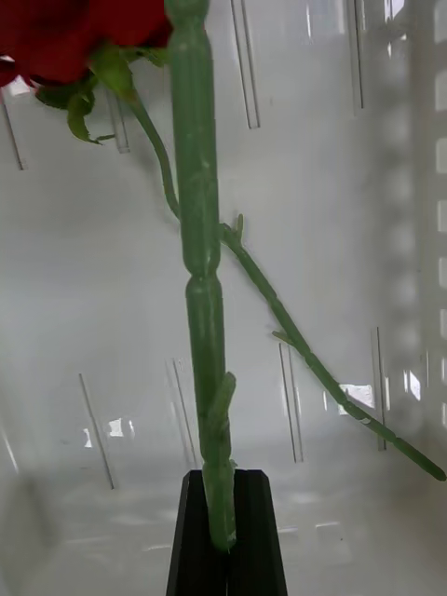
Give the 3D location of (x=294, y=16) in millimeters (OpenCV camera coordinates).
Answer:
(32, -118, 151)

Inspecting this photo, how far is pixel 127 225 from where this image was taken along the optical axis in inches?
6.70

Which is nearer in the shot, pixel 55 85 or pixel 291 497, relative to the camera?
pixel 55 85

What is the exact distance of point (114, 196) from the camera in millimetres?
167

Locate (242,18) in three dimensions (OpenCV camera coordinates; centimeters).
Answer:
(1.0, -11.8, 15.2)

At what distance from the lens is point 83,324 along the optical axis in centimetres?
18.3

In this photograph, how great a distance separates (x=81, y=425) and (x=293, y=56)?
0.207 m

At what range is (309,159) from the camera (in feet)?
0.536

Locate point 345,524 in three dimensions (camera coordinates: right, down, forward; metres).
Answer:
(0.069, 0.123, 0.198)

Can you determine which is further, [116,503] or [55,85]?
[116,503]

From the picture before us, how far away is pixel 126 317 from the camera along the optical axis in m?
0.182

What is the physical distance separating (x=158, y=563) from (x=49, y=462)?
0.083m

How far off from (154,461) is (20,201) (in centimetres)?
15.1

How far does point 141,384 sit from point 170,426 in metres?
0.030

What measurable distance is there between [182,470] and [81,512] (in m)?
0.068

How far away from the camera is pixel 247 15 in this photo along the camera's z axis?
0.152 m

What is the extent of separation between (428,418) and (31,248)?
0.708 ft

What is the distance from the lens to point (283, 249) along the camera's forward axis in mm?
172

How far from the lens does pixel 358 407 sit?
0.192 m

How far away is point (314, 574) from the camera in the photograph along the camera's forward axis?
0.181m
